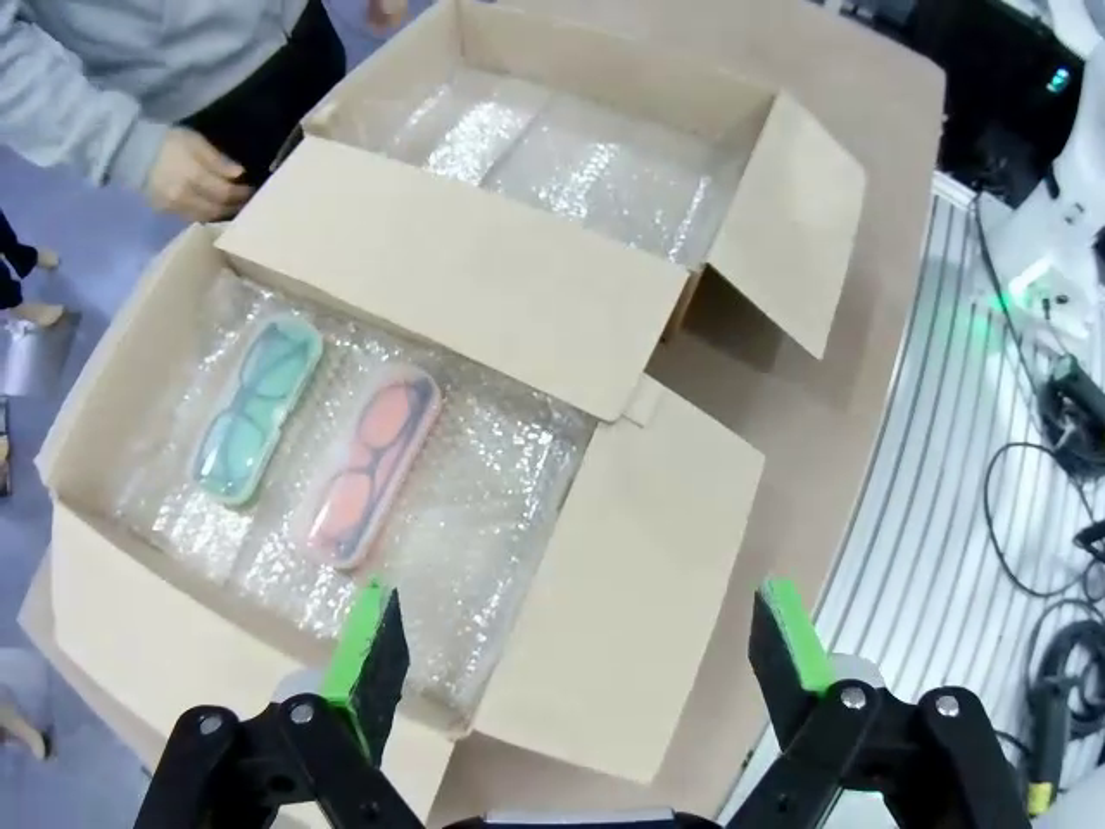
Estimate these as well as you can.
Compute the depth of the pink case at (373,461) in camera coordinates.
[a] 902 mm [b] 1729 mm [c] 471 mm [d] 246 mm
[c] 471 mm
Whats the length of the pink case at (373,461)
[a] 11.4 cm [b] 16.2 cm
[b] 16.2 cm
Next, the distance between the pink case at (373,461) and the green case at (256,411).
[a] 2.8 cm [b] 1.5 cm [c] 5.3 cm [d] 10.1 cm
[d] 10.1 cm
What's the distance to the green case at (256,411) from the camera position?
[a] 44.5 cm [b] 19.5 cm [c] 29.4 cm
[a] 44.5 cm
